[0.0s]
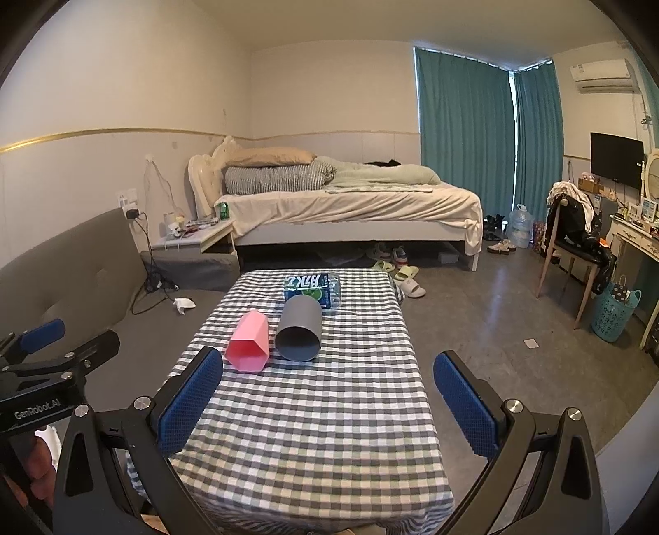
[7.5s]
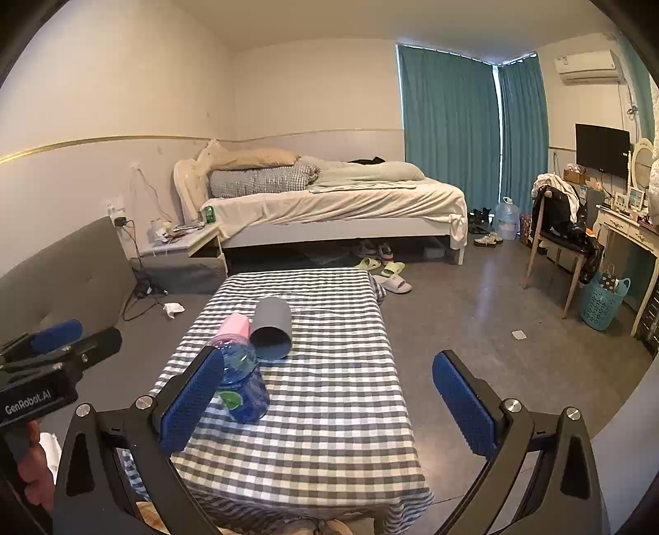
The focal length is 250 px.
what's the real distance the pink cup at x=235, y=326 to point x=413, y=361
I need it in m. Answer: about 0.86 m
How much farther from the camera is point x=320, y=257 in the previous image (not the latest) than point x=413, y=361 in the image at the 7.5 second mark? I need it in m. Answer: 1.07 m
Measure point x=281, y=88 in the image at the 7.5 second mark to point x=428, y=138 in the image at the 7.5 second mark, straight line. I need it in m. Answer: about 1.97 m
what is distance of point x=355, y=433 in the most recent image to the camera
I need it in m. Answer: about 0.27 m
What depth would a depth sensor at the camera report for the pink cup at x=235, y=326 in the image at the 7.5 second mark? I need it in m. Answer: about 0.39 m
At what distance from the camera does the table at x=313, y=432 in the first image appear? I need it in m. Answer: about 0.26 m
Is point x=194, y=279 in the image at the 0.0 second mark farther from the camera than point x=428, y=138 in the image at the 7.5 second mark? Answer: no
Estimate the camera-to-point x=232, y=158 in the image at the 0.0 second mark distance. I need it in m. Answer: about 1.85 m
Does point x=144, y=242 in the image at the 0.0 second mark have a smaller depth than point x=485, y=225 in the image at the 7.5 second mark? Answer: yes
